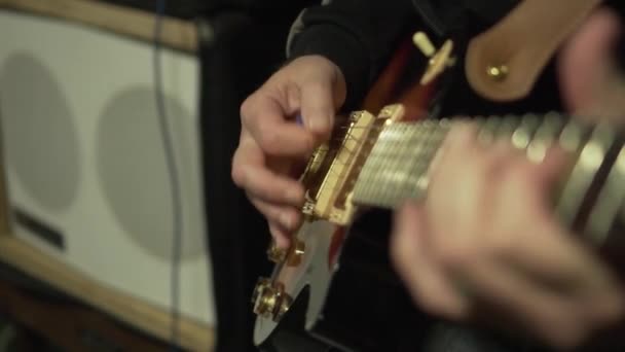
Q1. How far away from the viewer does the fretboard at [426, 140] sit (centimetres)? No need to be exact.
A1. 51 cm

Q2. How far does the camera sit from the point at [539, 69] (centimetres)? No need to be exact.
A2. 51 cm

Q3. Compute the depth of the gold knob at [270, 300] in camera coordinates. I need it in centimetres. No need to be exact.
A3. 63 cm

